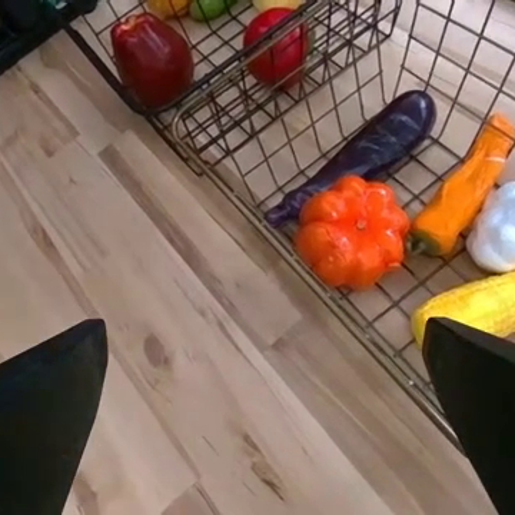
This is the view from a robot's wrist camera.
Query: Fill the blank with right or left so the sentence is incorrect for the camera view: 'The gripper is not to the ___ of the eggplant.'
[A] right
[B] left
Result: B
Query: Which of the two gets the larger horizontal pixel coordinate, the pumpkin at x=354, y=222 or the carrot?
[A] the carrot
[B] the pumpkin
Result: A
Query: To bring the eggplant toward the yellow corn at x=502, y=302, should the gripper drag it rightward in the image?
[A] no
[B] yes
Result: B
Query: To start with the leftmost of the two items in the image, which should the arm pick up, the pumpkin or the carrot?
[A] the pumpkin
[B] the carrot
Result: A
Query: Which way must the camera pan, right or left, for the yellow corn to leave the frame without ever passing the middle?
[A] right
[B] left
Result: B
